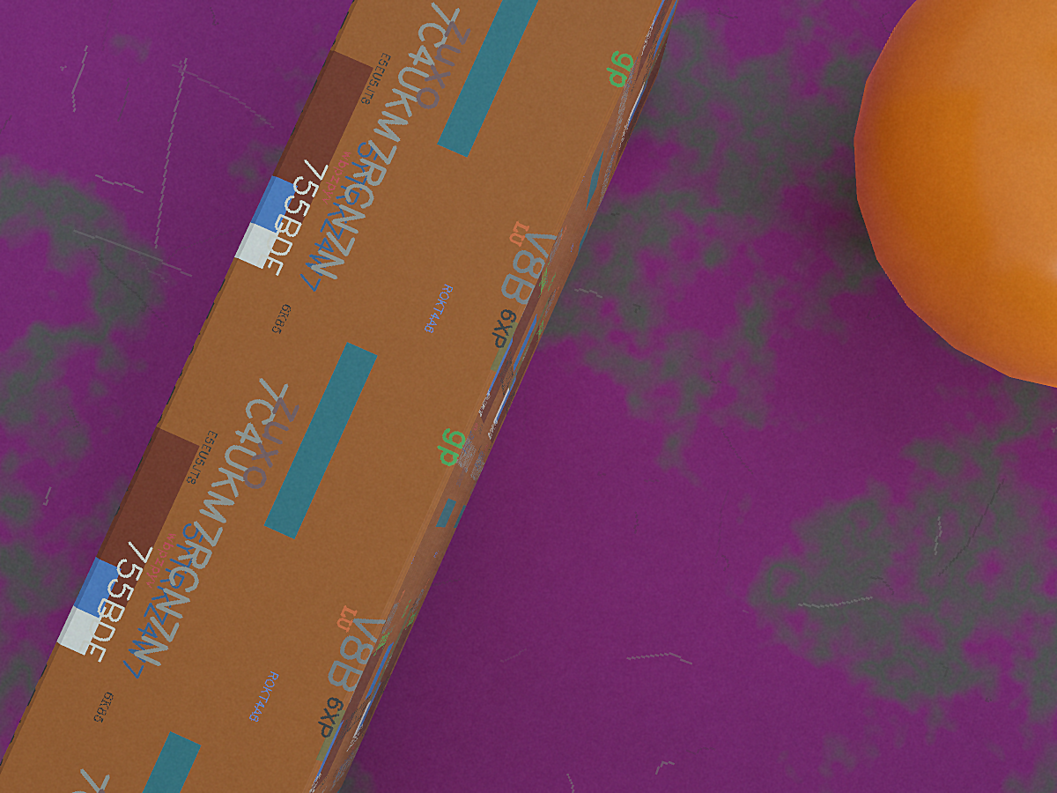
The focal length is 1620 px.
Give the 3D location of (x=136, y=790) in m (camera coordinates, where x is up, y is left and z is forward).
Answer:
(-0.052, 0.052, 0.213)

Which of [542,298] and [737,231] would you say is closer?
[542,298]

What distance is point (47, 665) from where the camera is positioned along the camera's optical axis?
0.215 meters

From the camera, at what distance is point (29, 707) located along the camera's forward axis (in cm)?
21.4

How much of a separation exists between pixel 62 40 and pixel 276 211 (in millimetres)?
116

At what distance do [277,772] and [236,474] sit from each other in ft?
0.130

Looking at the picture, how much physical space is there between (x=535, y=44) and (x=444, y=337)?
0.042 meters

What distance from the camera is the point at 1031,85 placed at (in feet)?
0.790

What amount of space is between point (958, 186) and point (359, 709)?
0.122 meters

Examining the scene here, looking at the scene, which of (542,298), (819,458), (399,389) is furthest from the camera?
(819,458)

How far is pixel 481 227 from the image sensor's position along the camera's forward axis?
220 millimetres

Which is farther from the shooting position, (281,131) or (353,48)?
(281,131)

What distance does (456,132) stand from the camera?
22.1 cm

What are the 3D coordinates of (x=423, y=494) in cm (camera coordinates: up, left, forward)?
(-1.3, 1.4, 21.7)

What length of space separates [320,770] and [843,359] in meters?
0.138

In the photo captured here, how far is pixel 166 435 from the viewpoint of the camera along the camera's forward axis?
0.217 meters

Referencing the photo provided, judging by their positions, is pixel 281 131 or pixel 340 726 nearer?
pixel 340 726

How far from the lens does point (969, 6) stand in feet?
0.825

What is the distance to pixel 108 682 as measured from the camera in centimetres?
21.4

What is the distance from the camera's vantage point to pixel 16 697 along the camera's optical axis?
0.302 metres

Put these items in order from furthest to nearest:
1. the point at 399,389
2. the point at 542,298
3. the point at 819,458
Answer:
the point at 819,458, the point at 542,298, the point at 399,389

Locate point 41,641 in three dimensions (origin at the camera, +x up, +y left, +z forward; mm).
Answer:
(-46, 91, 303)

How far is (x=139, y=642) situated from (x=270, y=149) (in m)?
0.125
